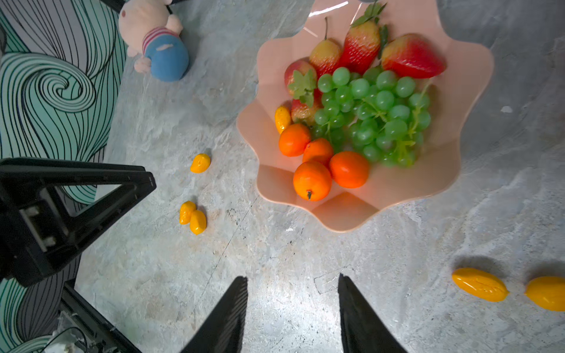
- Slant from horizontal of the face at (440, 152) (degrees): 46 degrees
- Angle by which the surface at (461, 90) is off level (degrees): 47 degrees
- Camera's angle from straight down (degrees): 28 degrees
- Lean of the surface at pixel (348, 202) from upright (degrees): 40 degrees
